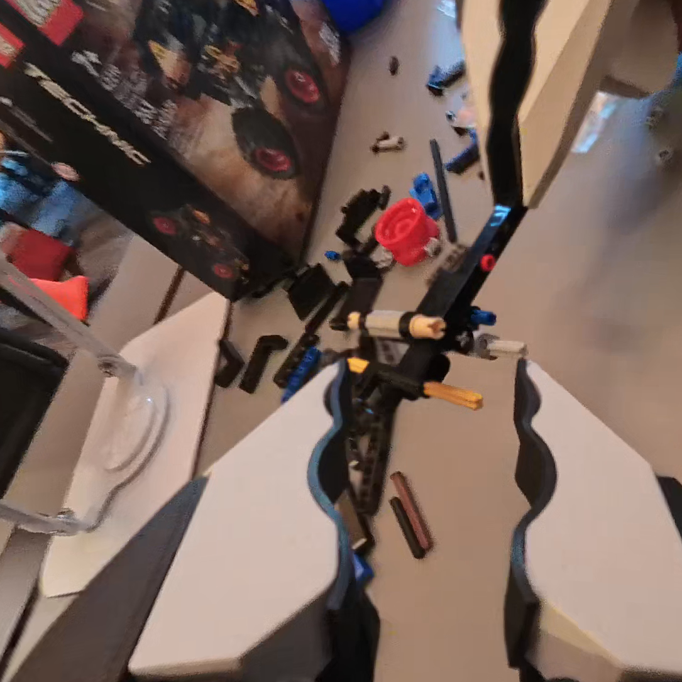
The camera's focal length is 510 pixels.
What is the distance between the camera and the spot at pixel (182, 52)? The camera is 13.7 inches from the spot at pixel (182, 52).
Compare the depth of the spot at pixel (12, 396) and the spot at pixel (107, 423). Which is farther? The spot at pixel (12, 396).
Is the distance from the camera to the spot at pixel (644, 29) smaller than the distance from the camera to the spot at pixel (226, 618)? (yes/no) No
